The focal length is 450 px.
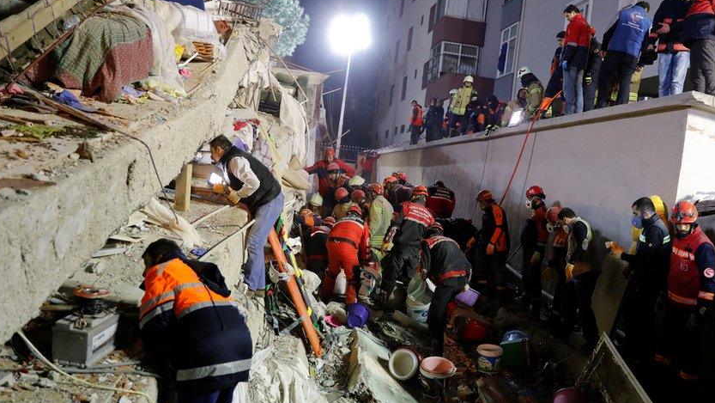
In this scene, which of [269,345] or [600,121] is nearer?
[269,345]

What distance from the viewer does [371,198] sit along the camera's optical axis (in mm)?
8762

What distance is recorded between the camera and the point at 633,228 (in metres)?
5.59

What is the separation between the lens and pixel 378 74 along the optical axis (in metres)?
37.9

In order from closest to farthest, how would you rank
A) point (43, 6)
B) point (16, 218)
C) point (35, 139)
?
point (16, 218) < point (35, 139) < point (43, 6)

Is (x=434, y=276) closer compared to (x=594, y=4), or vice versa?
(x=434, y=276)

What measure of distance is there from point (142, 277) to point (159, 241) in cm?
88

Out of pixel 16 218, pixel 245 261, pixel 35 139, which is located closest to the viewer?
pixel 16 218

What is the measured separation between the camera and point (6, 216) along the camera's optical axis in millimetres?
1914

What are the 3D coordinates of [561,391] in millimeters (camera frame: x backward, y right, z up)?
(-4588, 2058, -1911)

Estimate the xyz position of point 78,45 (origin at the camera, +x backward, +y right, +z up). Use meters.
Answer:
(-3.95, -2.50, 1.40)

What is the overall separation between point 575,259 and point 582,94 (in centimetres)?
331

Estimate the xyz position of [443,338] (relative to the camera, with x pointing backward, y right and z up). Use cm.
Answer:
(-644, 122, -194)

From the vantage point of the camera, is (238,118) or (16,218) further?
(238,118)

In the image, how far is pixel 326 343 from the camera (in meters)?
5.90

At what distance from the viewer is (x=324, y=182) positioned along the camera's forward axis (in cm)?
1091

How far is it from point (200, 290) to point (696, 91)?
6182 mm

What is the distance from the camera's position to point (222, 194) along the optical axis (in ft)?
21.0

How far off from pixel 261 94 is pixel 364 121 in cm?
2807

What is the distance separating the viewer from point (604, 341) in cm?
446

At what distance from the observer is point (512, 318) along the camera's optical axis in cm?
653

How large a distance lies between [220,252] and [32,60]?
2422mm

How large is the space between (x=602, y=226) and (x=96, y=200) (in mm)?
6112
